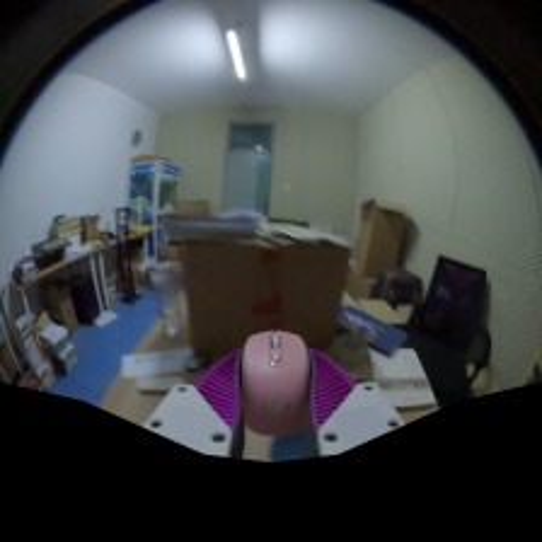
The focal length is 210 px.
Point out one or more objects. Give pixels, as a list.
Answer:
- pink mouse (274, 381)

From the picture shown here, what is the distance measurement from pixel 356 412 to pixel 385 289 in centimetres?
189.2

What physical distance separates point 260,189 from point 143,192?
201.0 centimetres

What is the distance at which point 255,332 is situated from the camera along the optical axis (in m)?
0.53

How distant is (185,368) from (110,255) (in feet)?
8.31

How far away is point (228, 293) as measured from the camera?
0.48m

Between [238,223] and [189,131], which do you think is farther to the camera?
[189,131]

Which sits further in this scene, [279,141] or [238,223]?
[279,141]

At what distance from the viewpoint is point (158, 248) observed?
302.5cm

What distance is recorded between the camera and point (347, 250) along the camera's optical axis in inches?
20.15

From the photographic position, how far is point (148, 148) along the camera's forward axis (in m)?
3.04

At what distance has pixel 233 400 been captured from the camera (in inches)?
3.50

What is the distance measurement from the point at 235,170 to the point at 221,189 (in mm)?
432

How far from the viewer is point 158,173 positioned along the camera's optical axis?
8.804 ft

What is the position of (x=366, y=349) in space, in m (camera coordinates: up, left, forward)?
(-0.242, -0.291, 0.568)

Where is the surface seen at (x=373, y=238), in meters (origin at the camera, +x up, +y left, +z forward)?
(0.328, -1.046, 1.971)

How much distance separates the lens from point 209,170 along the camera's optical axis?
3396 millimetres

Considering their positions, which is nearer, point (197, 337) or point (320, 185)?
point (197, 337)
